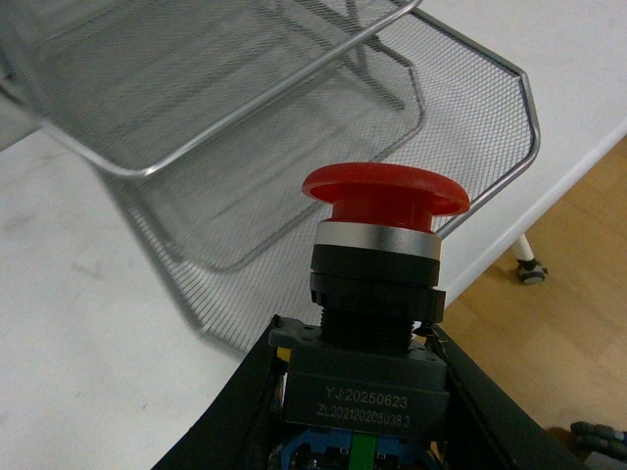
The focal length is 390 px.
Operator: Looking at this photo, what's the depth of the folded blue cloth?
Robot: I don't see the folded blue cloth anywhere in the frame.
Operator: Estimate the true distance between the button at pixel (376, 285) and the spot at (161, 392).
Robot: I get 10.8 inches.
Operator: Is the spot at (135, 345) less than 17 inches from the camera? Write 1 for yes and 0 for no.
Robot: 1
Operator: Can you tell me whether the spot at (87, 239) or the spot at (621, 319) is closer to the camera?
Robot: The spot at (87, 239) is closer to the camera.
